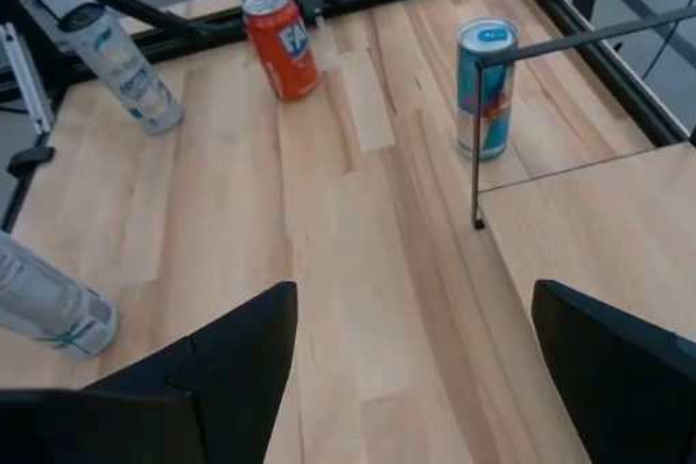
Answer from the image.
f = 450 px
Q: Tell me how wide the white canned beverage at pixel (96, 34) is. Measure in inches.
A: 2.0 inches.
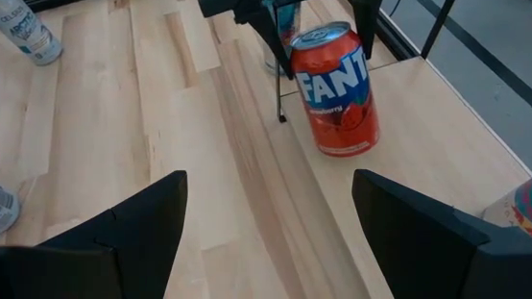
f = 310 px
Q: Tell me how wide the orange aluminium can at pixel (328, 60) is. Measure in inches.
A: 2.4 inches.
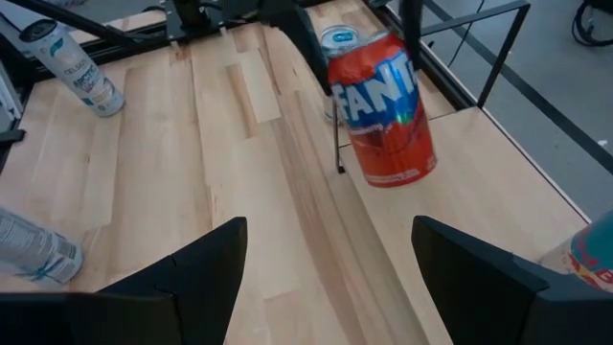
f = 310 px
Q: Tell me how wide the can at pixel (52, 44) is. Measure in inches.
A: 2.1 inches.
